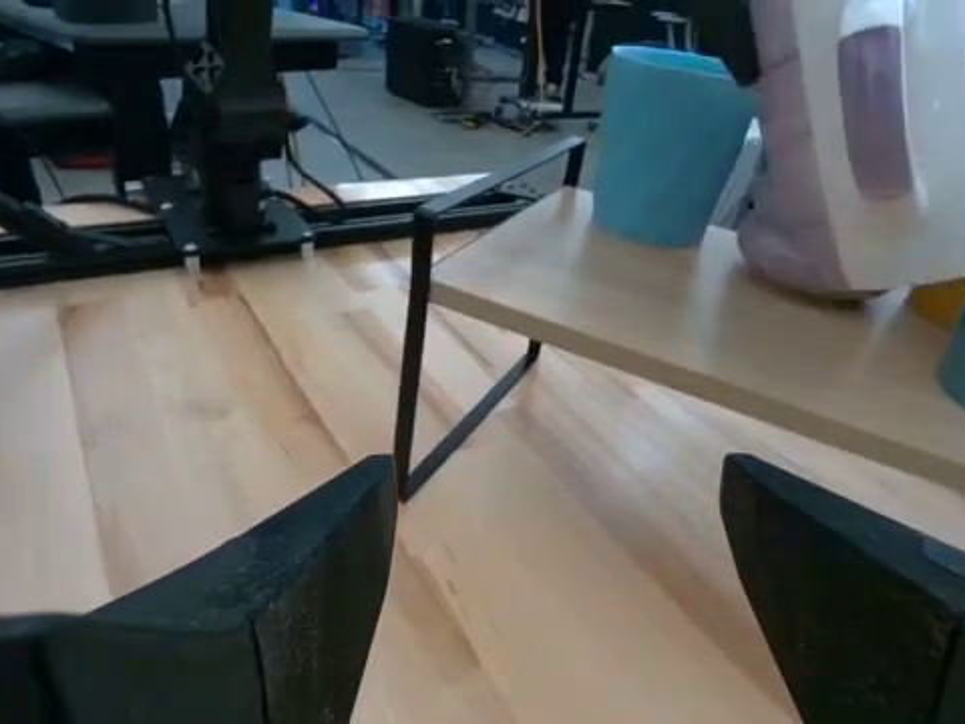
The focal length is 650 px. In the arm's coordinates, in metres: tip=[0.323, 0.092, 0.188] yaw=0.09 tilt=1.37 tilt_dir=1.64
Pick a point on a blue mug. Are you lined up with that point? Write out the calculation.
Blue mug: at (668, 117)
Spot straight below the gripper: below the picture
Gap right in the picture ≈ 0.076 m
Gap up in the picture ≈ 0.280 m
Picture right, in the arm's axes = (cos(yaw), sin(yaw)) = (cos(0.09), sin(0.09)) = (0.996, 0.090)
Picture up, in the arm's axes = (-sin(yaw), cos(yaw)) = (-0.090, 0.996)
Move = gap right × picture right + gap up × picture up = 0.076 × (0.996, 0.090) + 0.280 × (-0.090, 0.996) = (0.050, 0.286) m
New position = tip + move = (0.323, 0.092) + (0.050, 0.286) = (0.373, 0.378) m
Length of the move = √(0.050² + 0.286²) = 0.290 m
Lined up (within 0.02 m)? 0.290 ≥ 0.02, so no
